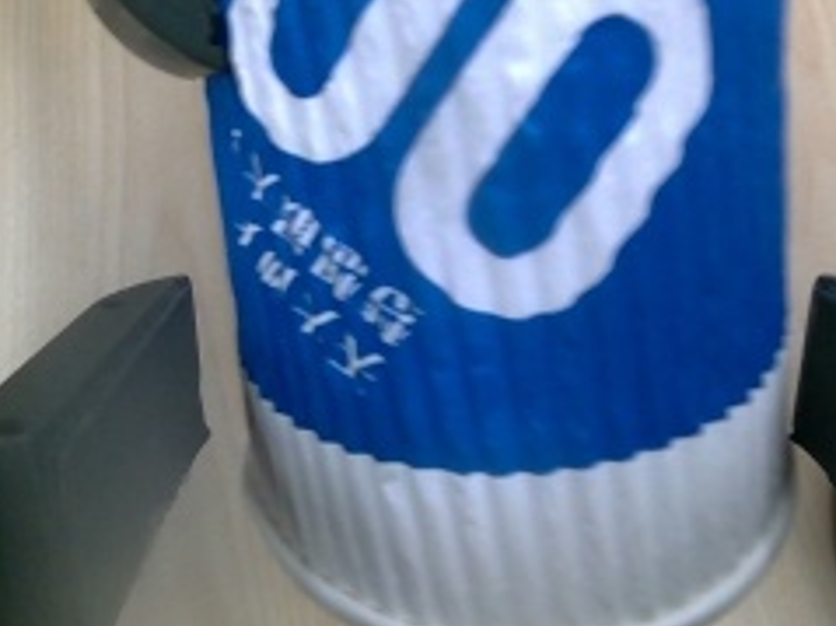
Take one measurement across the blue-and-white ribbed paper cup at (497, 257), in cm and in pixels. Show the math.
Real size ≈ 5.3 cm
Endpoints: (233, 260), (782, 254)
Size in the image = √((782 - 233)² + (260 - 254)²) = 549 px
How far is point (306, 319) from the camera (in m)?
0.066
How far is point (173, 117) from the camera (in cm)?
20.4
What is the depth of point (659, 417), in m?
0.071
